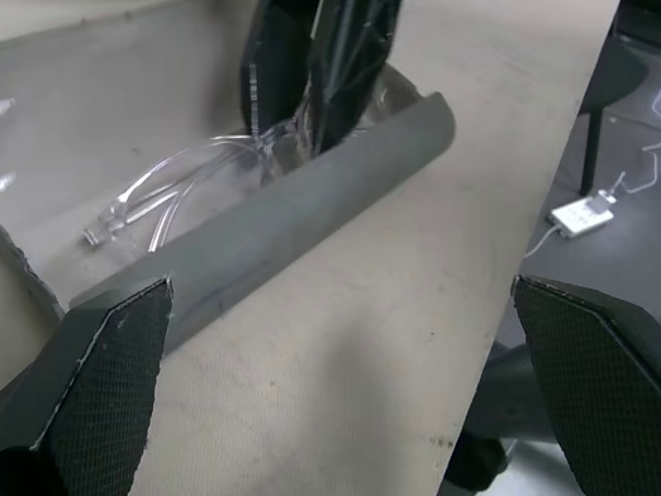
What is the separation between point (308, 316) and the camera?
0.154m

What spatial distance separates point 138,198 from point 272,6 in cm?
8.0

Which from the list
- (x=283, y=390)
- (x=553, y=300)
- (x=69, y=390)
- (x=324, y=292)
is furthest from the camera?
(x=324, y=292)

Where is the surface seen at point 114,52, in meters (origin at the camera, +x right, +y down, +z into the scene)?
(-0.078, -0.071, 0.175)

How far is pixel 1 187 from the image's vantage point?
164mm

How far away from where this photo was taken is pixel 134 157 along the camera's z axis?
0.184 metres

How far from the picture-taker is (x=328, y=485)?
0.123 meters

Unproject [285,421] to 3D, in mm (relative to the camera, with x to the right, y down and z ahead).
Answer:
(-12, 46, 131)

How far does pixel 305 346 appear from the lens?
0.484 ft

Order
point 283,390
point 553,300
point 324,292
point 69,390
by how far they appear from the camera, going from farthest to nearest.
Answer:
point 324,292 > point 283,390 > point 553,300 > point 69,390

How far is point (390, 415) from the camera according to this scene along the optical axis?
0.138 m

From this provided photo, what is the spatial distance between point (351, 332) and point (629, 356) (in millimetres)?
91

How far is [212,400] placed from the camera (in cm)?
13.1

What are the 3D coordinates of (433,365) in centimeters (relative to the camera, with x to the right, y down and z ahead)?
(3.1, 3.5, 15.1)

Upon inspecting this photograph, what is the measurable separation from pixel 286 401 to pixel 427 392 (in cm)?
4.1

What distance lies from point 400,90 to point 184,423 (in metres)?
0.143

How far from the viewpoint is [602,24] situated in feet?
1.188

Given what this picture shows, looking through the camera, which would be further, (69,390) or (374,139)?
(374,139)

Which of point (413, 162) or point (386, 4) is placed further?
point (413, 162)

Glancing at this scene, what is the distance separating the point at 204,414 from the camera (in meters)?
0.128

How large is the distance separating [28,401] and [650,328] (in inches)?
3.36

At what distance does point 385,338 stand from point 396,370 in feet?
0.035

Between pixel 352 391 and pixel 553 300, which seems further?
pixel 352 391
